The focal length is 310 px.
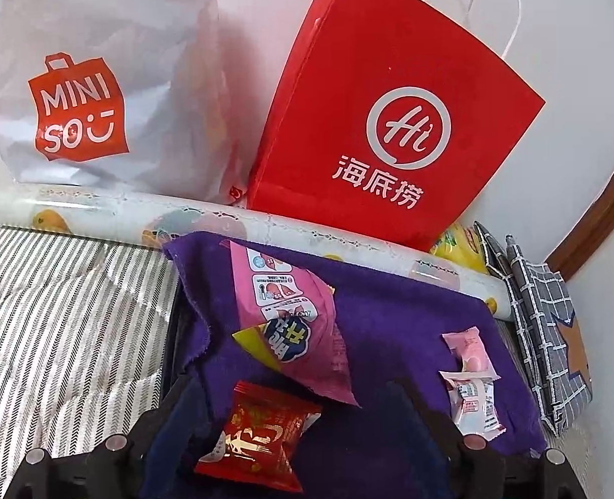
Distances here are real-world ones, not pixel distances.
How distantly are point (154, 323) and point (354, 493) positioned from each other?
0.582 ft

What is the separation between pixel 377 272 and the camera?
0.28 metres

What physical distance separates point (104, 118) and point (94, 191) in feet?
0.20

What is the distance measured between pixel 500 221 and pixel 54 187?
63.9cm

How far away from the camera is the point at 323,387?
0.17 m

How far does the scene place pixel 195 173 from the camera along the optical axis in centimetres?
25.3

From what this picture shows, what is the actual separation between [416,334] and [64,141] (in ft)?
1.18

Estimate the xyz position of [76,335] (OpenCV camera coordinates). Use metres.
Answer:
(-0.154, 0.051, 0.158)

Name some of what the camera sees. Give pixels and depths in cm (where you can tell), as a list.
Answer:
- pink snack bag (295, 317): 16.4 cm
- purple towel (380, 323): 26.7 cm
- red snack packet (258, 437): 13.4 cm
- striped bed cover (25, 312)

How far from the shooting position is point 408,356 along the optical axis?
0.25 m

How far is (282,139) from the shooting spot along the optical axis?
26.4cm

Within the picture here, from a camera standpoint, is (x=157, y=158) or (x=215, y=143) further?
(x=215, y=143)

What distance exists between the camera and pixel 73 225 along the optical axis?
0.20 metres

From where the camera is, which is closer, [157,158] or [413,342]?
[157,158]

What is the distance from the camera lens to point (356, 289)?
0.890 feet

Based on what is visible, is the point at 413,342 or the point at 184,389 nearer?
the point at 184,389

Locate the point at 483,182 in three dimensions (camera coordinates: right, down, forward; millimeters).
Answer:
(192, -81, 294)

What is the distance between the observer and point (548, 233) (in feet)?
1.71
